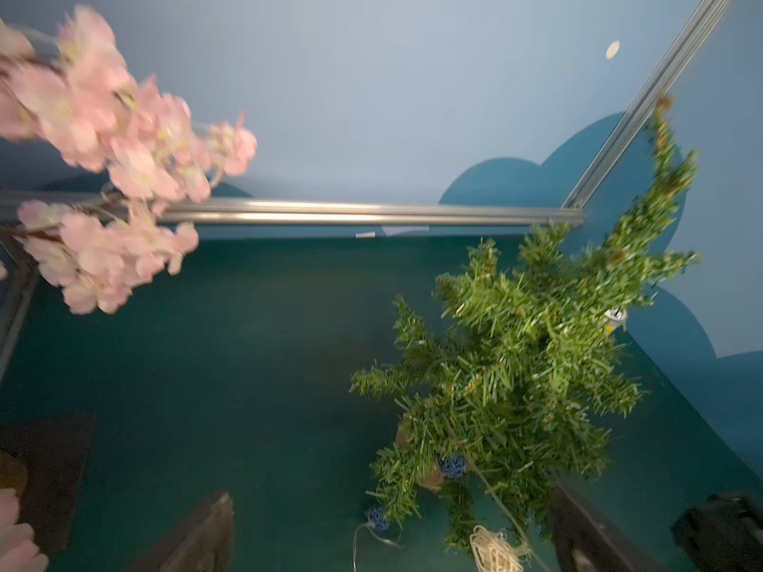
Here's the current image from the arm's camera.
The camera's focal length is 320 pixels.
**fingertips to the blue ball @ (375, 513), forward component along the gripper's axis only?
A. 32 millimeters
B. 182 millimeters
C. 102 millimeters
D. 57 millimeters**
B. 182 millimeters

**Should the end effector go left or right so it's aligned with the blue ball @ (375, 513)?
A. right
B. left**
B. left

